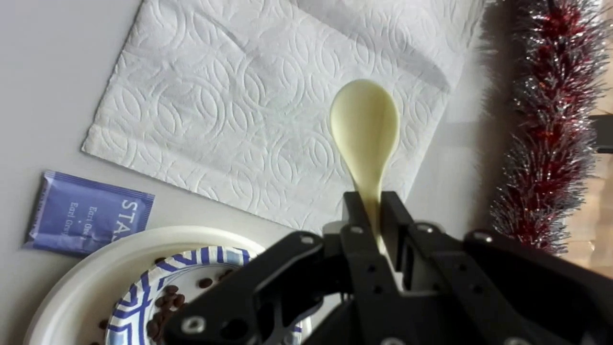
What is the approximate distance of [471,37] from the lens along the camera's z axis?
0.35 metres

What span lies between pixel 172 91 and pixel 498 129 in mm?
328

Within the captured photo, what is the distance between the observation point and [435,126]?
0.35 metres

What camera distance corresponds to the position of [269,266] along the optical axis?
106 mm

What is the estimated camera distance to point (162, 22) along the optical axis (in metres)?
0.27

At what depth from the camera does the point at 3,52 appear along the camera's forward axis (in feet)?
0.81

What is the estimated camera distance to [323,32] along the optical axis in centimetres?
30.8

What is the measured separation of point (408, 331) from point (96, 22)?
11.67 inches

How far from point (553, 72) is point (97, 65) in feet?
1.38

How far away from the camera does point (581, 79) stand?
1.178 ft

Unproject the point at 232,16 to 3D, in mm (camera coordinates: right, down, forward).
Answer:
(-61, -129, 284)

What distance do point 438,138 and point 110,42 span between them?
0.30 meters

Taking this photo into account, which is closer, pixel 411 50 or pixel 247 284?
pixel 247 284

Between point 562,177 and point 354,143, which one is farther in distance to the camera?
point 562,177

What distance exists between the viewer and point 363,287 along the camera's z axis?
0.09 meters

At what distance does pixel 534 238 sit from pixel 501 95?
0.518 ft

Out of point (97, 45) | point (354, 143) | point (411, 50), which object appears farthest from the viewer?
point (411, 50)

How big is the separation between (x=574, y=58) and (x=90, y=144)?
0.45m

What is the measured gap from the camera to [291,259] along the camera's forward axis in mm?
109

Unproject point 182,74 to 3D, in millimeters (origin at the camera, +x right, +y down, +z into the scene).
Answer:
(-100, -80, 279)

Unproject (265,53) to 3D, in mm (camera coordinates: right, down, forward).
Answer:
(-36, -102, 295)

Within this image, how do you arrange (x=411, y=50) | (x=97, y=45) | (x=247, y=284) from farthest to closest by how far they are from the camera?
(x=411, y=50) > (x=97, y=45) > (x=247, y=284)

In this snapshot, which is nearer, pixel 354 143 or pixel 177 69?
pixel 354 143
